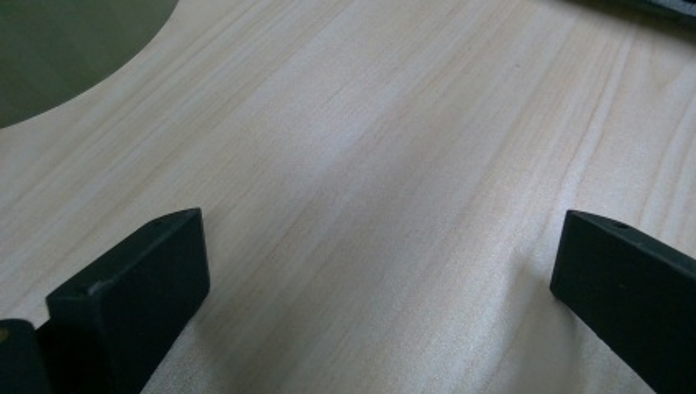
[request] How much distance separates the camera from point (668, 317), in centimeters? Digits only.
[reply] 5.9
[request] Can you see whether point (161, 237) or point (76, 38) is farther from the camera?
[reply] point (76, 38)
[request] Let me know the depth of point (452, 45). Measure in centimeters. Digits only.
[reply] 14.0
[request] whats closer to the camera point (554, 142) or point (224, 307)
[reply] point (224, 307)
[request] So how far away from us is point (274, 270) in this picture, in centimeters? Digits only.
[reply] 10.0
[request] What distance is there between point (668, 317) and point (274, 270), in centimeters? Digits only.
[reply] 8.5
[request] how far away is point (161, 237) from point (224, 307)
Measure in centimeters. Digits only.
[reply] 3.4
